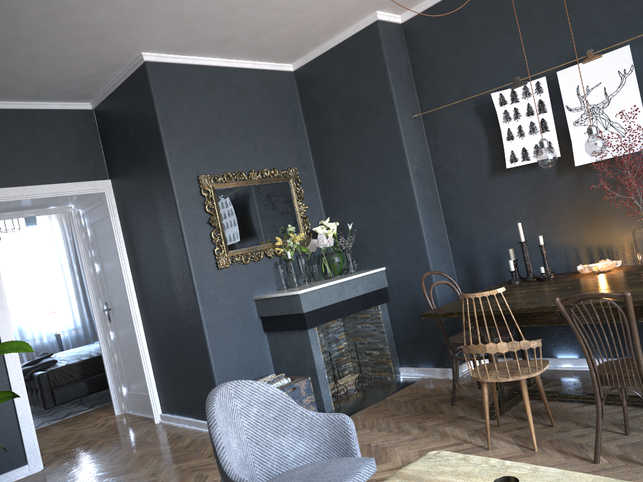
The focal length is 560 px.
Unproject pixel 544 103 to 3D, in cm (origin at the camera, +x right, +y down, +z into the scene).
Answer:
(153, -100, 381)

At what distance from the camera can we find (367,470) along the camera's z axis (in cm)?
213

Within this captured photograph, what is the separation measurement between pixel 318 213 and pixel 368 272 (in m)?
0.88

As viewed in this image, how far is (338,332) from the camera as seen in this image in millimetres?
5148

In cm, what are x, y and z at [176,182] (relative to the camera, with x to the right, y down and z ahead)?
(-113, -52, 432)

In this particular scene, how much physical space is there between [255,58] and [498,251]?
265 centimetres

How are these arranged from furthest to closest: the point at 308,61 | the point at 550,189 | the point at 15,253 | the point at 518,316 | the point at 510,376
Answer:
the point at 15,253 → the point at 308,61 → the point at 550,189 → the point at 518,316 → the point at 510,376

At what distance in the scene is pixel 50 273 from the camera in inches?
352

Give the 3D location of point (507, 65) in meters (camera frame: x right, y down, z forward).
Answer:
(1.36, -1.34, 4.06)

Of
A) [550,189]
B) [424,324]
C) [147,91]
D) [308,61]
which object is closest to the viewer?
[550,189]

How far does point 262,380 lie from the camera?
429 centimetres

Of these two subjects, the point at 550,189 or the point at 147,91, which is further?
the point at 147,91

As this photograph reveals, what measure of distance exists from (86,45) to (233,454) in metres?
3.18

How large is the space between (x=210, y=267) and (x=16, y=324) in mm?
5656

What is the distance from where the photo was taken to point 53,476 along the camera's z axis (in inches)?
165

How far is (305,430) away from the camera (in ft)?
7.49

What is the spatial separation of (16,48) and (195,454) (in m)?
3.05

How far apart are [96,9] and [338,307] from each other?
2.68m

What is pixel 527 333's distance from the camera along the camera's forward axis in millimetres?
4287

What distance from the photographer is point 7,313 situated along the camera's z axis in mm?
4423

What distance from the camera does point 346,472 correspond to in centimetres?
209

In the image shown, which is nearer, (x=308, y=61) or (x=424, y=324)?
(x=424, y=324)

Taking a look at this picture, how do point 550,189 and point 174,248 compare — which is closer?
point 550,189
